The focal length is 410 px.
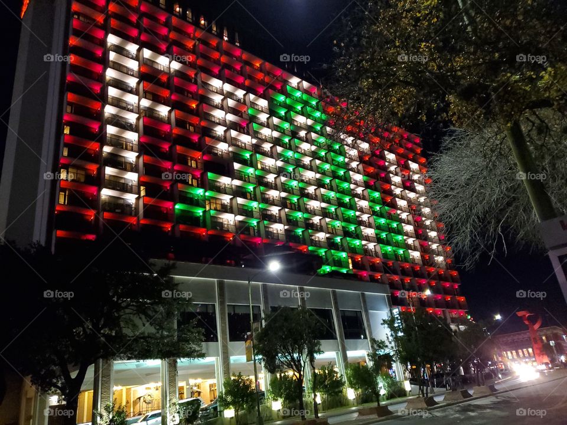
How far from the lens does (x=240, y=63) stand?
72312 millimetres

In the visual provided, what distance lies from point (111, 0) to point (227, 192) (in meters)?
32.8

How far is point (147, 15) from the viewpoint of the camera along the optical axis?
2495 inches

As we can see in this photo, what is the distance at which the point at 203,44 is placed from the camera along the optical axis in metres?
69.2

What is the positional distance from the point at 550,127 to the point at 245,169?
188 ft

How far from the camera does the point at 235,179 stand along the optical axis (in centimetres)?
6147

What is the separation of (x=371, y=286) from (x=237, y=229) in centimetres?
2059

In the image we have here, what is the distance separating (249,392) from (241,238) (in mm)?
32520

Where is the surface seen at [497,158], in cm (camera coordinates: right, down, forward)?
(425, -107, 804)

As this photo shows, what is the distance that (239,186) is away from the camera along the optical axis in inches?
2472

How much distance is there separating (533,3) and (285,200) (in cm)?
6265

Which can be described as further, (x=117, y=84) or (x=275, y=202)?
(x=275, y=202)

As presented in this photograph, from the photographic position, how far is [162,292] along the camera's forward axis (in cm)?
2444

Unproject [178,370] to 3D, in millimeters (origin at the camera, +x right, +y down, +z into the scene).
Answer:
(-10020, 15072, 38500)

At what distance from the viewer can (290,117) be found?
77312 millimetres

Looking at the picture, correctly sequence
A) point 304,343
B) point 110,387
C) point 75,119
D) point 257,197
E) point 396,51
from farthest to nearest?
point 257,197, point 75,119, point 110,387, point 304,343, point 396,51

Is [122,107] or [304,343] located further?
[122,107]

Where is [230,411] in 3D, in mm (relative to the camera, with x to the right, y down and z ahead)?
(-3915, 14557, 29672)

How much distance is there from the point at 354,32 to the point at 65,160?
4730cm

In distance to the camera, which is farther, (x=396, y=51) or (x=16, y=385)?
(x=16, y=385)

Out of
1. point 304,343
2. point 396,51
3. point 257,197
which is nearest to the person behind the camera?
point 396,51

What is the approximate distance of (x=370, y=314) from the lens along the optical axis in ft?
173

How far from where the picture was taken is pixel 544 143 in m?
7.31
